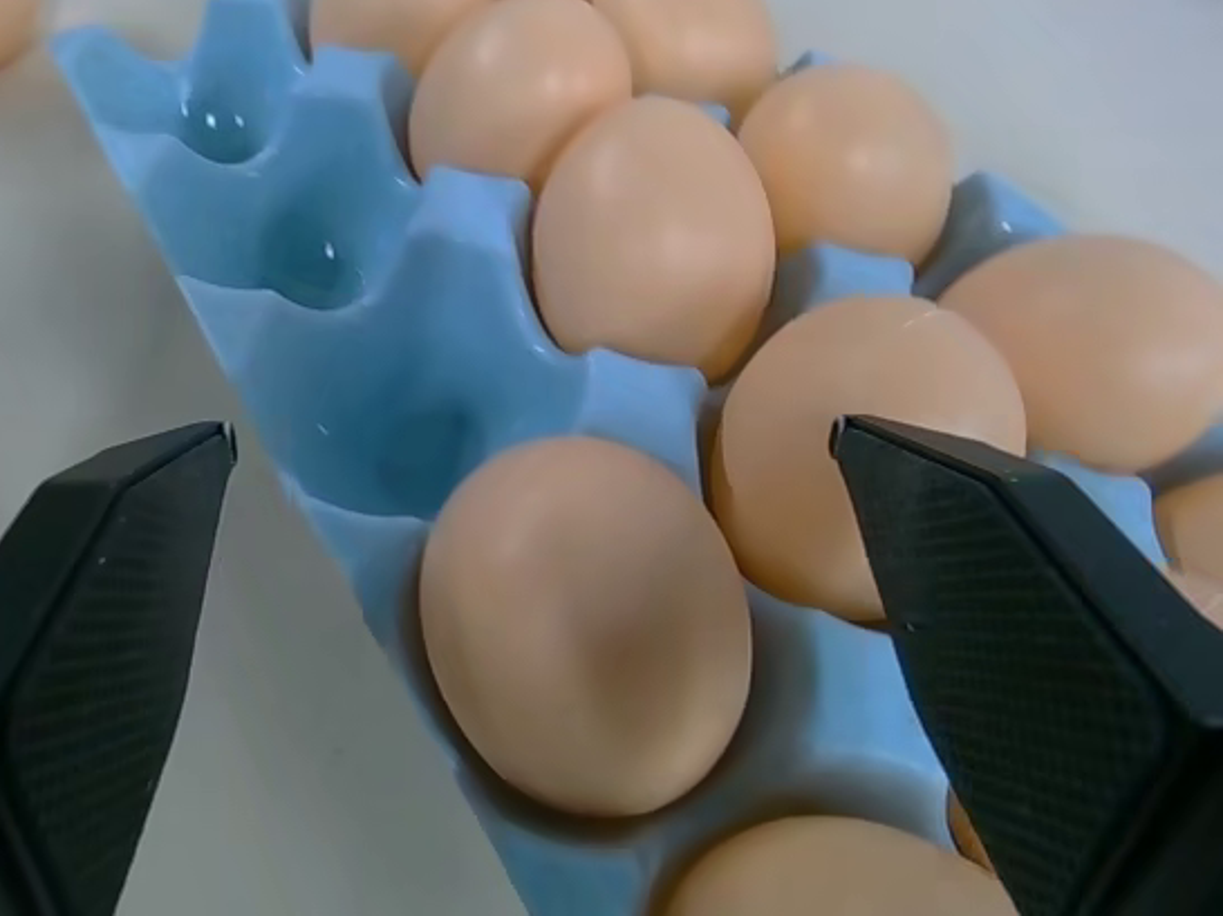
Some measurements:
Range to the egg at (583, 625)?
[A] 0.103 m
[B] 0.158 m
A
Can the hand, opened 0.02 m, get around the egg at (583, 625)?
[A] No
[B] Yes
A
